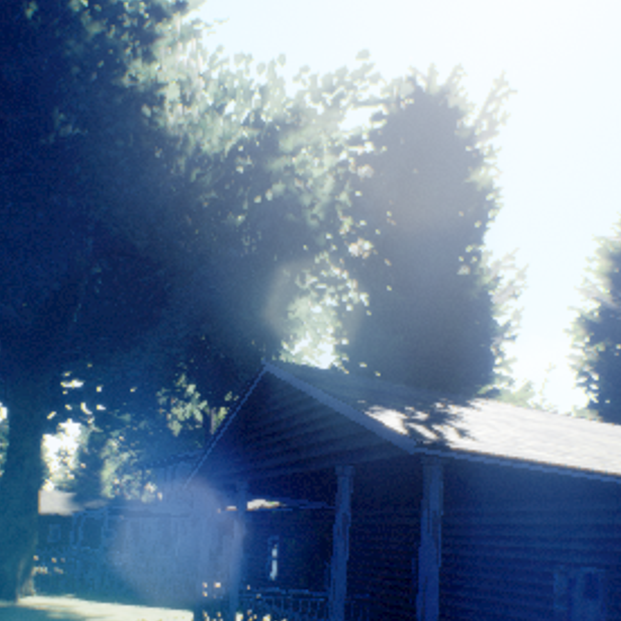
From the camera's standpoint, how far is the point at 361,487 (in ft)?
48.1

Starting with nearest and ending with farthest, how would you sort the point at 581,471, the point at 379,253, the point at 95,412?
the point at 581,471 < the point at 379,253 < the point at 95,412

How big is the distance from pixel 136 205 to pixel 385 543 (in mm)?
19251

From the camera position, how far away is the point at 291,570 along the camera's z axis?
2416 cm

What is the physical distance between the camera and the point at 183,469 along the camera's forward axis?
44.6m

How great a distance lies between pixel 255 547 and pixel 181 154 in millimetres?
15831

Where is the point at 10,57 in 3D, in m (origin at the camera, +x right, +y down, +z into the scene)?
(-9.36, -7.64, 22.87)

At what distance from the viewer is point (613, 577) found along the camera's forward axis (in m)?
12.4

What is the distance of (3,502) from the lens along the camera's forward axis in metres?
30.1

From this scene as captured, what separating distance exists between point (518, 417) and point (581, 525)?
230 centimetres

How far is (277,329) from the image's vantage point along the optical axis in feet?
95.8

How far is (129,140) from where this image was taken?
2682 cm

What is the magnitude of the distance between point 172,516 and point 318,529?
2476cm

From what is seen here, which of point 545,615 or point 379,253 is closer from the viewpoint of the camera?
point 545,615

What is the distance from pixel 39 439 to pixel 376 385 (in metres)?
22.6

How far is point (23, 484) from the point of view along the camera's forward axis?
99.4ft

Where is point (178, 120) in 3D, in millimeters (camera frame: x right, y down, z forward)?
(-5471, -7482, 30274)

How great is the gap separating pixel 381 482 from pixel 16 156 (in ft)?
49.4

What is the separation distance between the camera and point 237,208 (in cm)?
2387

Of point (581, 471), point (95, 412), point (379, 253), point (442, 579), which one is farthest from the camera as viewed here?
point (95, 412)

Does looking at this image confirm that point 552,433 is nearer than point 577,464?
No

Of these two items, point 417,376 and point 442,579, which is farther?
point 417,376

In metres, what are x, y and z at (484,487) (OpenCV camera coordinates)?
(3.08, 3.22, 12.80)
